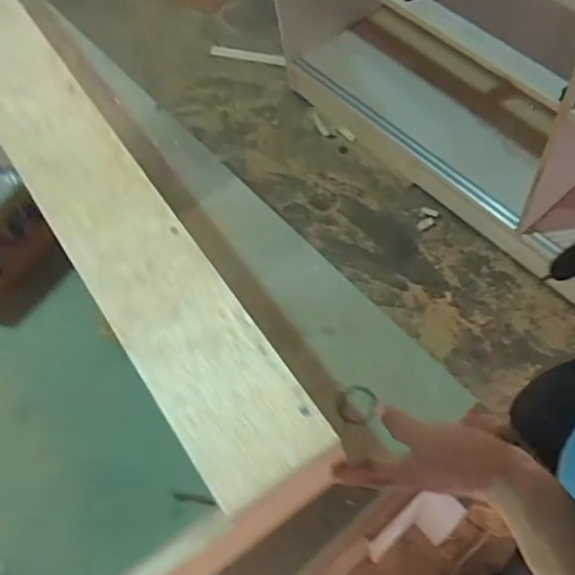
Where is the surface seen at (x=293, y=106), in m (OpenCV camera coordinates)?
(0.038, -0.626, 2.001)

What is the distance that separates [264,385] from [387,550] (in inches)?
37.72

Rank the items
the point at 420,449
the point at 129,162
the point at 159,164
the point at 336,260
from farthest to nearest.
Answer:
the point at 336,260 > the point at 159,164 > the point at 129,162 > the point at 420,449

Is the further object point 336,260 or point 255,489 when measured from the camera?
point 336,260

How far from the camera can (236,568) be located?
48.9 centimetres

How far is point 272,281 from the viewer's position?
0.64 metres

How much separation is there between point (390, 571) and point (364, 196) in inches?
44.38

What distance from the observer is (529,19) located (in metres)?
1.48

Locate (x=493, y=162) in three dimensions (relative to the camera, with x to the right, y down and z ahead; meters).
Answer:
(0.651, -0.389, 1.664)

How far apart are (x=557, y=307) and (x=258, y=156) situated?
1065 millimetres

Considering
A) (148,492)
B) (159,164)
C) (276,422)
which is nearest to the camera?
(276,422)

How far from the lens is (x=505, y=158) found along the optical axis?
5.437ft

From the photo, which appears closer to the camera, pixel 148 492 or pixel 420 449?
pixel 420 449

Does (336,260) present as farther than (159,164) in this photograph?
Yes

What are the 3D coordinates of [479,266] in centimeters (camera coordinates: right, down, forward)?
(57.8, -6.4, 157.2)

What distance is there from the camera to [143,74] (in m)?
2.22

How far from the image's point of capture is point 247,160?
73.38 inches

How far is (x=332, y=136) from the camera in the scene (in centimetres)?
193.5

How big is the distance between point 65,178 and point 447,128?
141.1cm

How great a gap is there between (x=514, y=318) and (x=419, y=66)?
94.5cm

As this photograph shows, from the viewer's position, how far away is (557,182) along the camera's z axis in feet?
4.69

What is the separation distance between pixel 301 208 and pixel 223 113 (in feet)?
1.60

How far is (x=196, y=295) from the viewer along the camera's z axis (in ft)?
1.65
